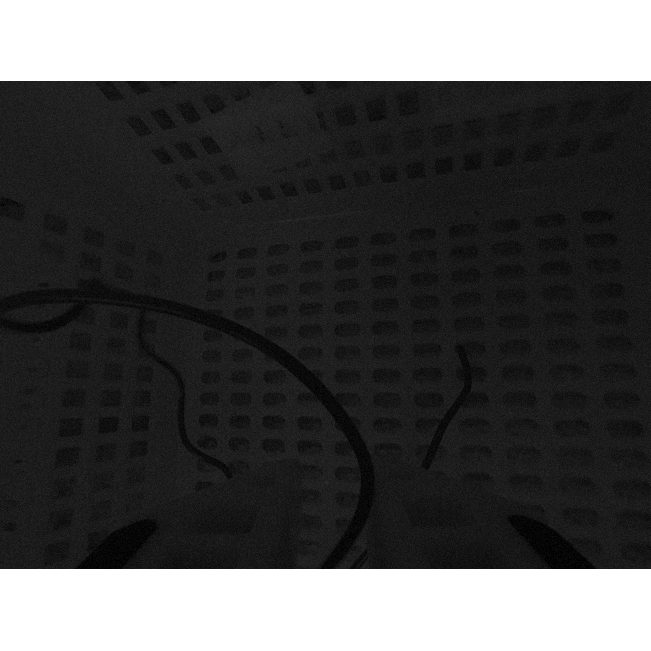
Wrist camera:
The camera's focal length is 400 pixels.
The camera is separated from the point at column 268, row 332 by 6.8 inches.
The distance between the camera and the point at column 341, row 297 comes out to 6.5 inches.
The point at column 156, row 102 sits 5.2 inches from the camera.
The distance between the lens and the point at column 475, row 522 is 2.6 inches.
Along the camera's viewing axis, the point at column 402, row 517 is 2.5 inches out.
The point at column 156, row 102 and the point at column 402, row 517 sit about 5.7 inches from each other.
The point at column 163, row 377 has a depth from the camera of 7.0 inches.
